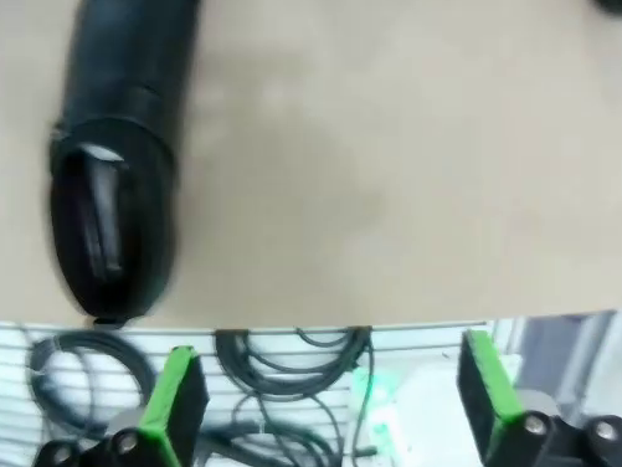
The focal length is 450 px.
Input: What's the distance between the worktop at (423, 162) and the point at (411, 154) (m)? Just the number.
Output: 0.011
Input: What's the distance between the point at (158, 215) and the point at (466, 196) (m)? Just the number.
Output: 0.226
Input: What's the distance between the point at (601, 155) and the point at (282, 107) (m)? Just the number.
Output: 0.277
